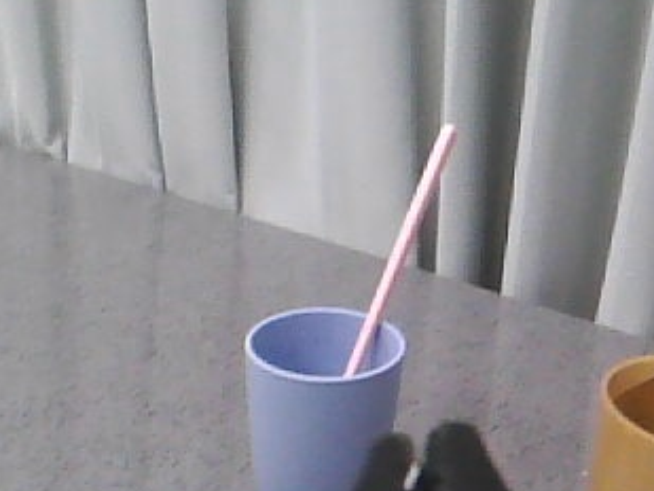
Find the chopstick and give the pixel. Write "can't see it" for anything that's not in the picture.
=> (x=398, y=250)
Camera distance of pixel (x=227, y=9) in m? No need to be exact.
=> Roughly 0.94 metres.
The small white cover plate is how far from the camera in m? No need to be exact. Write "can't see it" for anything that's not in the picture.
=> can't see it
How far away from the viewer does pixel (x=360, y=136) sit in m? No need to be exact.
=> I'd say 0.88 metres.
